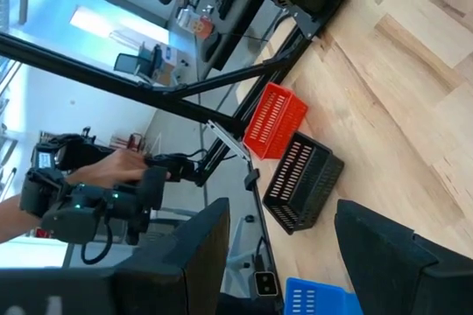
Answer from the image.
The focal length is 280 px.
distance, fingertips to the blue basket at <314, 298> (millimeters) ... 402
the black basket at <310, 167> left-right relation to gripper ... right
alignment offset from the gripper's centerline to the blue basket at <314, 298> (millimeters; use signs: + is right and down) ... (76, 308)
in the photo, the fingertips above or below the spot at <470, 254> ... above
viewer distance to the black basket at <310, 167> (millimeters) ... 537
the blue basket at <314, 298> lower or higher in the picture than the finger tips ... lower
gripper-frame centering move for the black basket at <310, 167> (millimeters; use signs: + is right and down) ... (83, 145)
